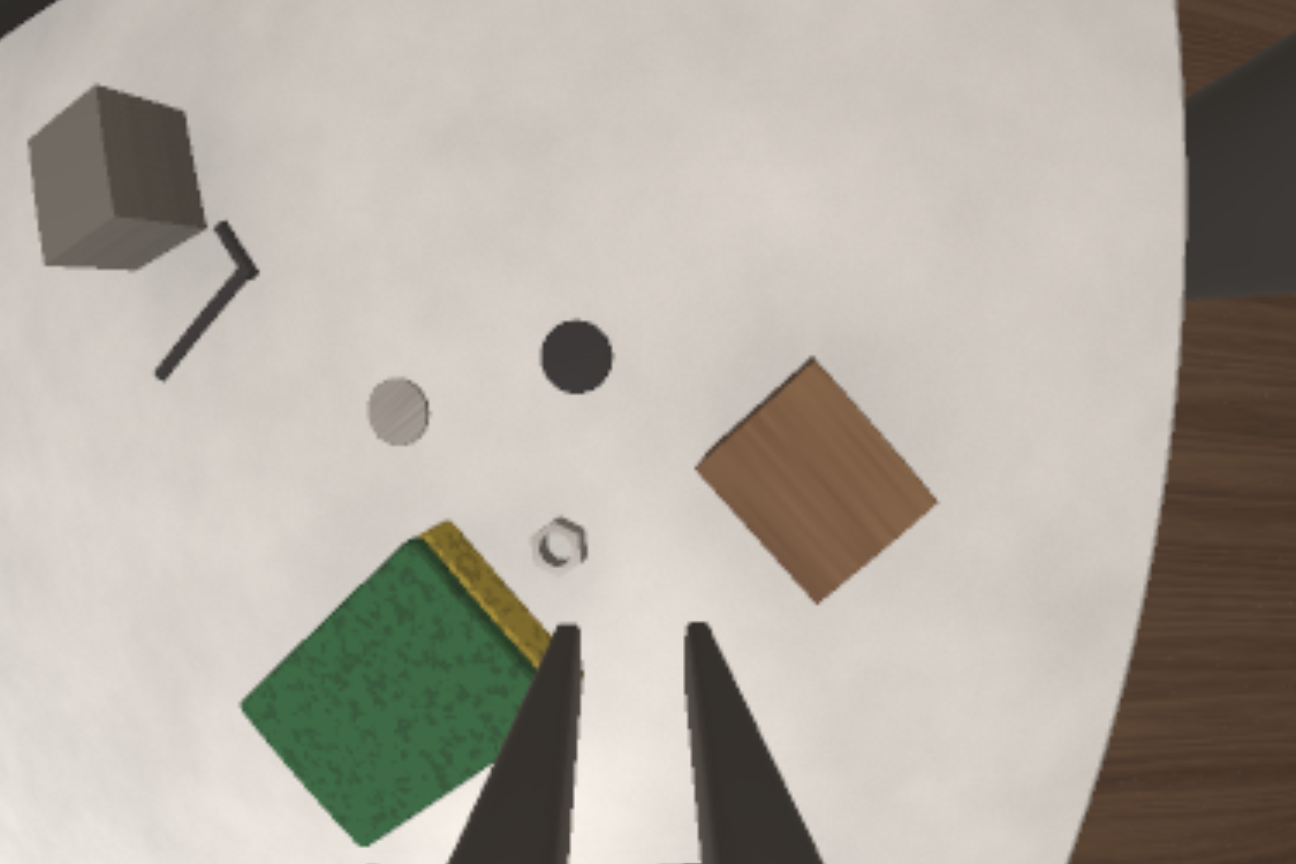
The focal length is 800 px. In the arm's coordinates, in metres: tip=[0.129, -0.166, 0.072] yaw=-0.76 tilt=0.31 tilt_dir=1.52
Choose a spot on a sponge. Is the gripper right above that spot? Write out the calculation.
Sponge: at (402, 686)
Where the gripper would land: (673, 575)
Error right in the image ≈ -0.066 m
Error up in the image ≈ -0.027 m
Image right, in the arm's axes = (cos(yaw), sin(yaw)) = (cos(-0.76), sin(-0.76)) = (0.725, -0.689)
Image up, in the arm's axes = (-sin(yaw), cos(yaw)) = (0.689, 0.725)
Move = error right × image right + error up × image up = -0.066 × (0.725, -0.689) + (-0.027) × (0.689, 0.725) = (-0.066, 0.026) m
Target = tip + move = (0.129, -0.166) + (-0.066, 0.026) = (0.063, -0.140) m
Distance to move = √((-0.066)² + 0.026²) = 0.071 m
Lined up (within 0.02 m)? 0.071 ≥ 0.02, so no
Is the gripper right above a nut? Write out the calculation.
Nut: at (554, 561)
Where the gripper would land: (673, 575)
Error right in the image ≈ -0.030 m
Error up in the image ≈ 0.003 m
Image right, in the arm's axes = (cos(yaw), sin(yaw)) = (cos(-0.76), sin(-0.76)) = (0.725, -0.689)
Image up, in the arm's axes = (-sin(yaw), cos(yaw)) = (0.689, 0.725)
Move = error right × image right + error up × image up = -0.030 × (0.725, -0.689) + 0.003 × (0.689, 0.725) = (-0.020, 0.023) m
Target = tip + move = (0.129, -0.166) + (-0.020, 0.023) = (0.109, -0.143) m
Distance to move = √((-0.020)² + 0.023²) = 0.030 m
Lined up (within 0.02 m)? 0.030 ≥ 0.02, so no
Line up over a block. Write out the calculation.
Block: at (817, 482)
Where the gripper would land: (673, 575)
Error right in the image ≈ 0.035 m
Error up in the image ≈ 0.031 m
Image right, in the arm's axes = (cos(yaw), sin(yaw)) = (cos(-0.76), sin(-0.76)) = (0.725, -0.689)
Image up, in the arm's axes = (-sin(yaw), cos(yaw)) = (0.689, 0.725)
Move = error right × image right + error up × image up = 0.035 × (0.725, -0.689) + 0.031 × (0.689, 0.725) = (0.047, -0.002) m
Target = tip + move = (0.129, -0.166) + (0.047, -0.002) = (0.176, -0.168) m
Distance to move = √(0.047² + (-0.002)²) = 0.047 m
Already lined up (within 0.02 m)? 0.047 ≥ 0.02, so no
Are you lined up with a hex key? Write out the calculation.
Hex key: at (216, 302)
Where the gripper would land: (673, 575)
Error right in the image ≈ -0.137 m
Error up in the image ≈ 0.074 m
Image right, in the arm's axes = (cos(yaw), sin(yaw)) = (cos(-0.76), sin(-0.76)) = (0.725, -0.689)
Image up, in the arm's axes = (-sin(yaw), cos(yaw)) = (0.689, 0.725)
Move = error right × image right + error up × image up = -0.137 × (0.725, -0.689) + 0.074 × (0.689, 0.725) = (-0.048, 0.148) m
Target = tip + move = (0.129, -0.166) + (-0.048, 0.148) = (0.081, -0.018) m
Distance to move = √((-0.048)² + 0.148²) = 0.156 m
Lined up (within 0.02 m)? 0.156 ≥ 0.02, so no
